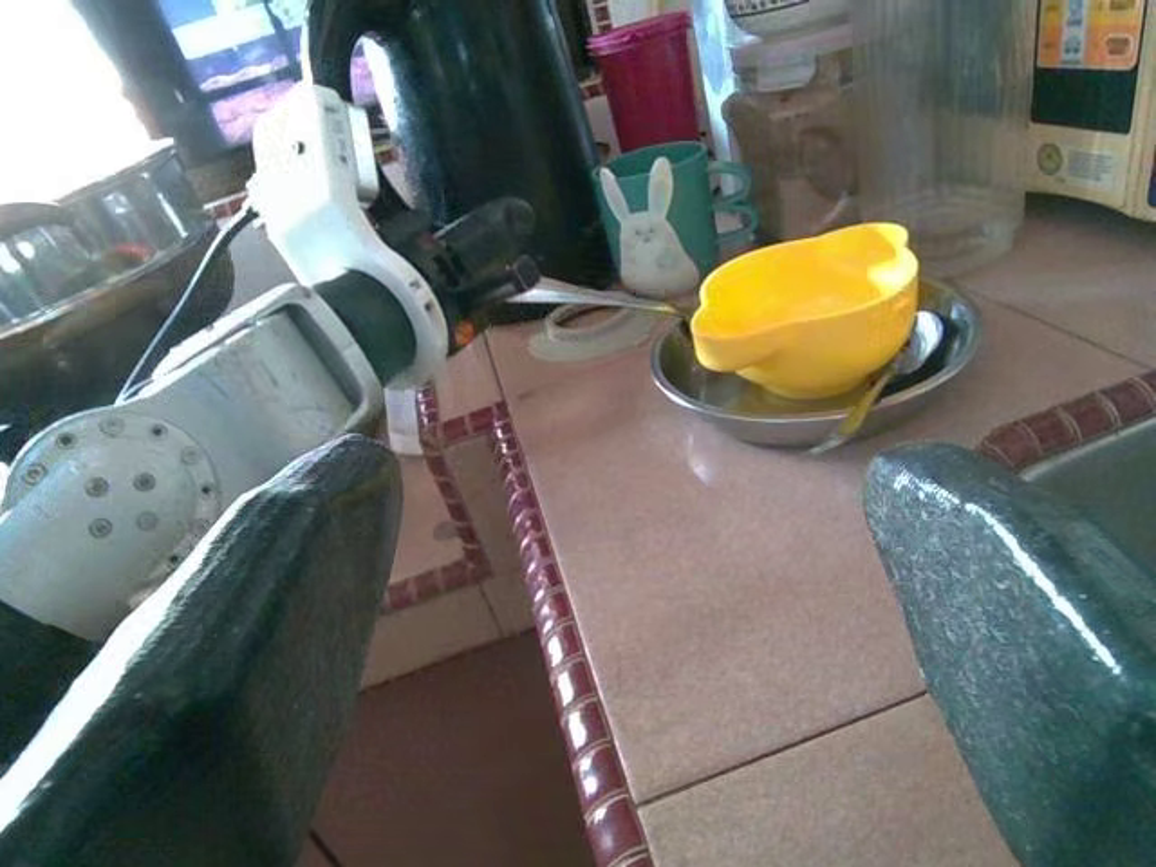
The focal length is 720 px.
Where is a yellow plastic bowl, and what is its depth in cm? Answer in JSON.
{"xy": [849, 288], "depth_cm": 37.8}
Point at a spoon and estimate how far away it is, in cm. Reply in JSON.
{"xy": [925, 338], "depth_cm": 35.0}
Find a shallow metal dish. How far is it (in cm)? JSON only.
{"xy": [755, 416], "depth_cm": 33.2}
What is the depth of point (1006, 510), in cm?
7.2
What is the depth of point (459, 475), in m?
0.474
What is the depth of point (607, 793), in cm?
23.0
